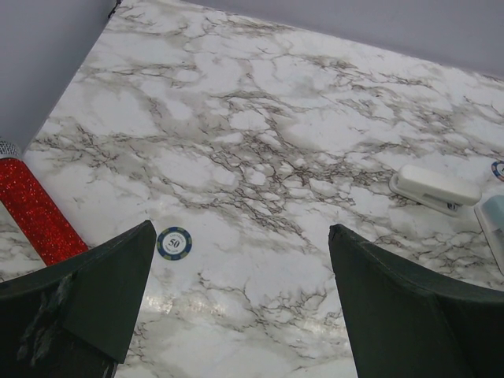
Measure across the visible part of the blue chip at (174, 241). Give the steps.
Actual span ≈ 3.9 cm
Endpoints: (174, 227), (174, 260)
Apparent span = 260 − 227 = 33 px
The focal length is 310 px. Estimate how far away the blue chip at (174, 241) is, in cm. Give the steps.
Distance from the camera = focal length × actual span / apparent span = 310 × 3.9 / 33 = 36.6 cm
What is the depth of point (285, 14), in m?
0.574
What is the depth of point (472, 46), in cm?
57.2
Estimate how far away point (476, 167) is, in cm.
48.1
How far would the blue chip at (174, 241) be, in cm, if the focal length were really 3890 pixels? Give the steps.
Distance from the camera = focal length × actual span / apparent span = 3890 × 3.9 / 33 = 459.7 cm
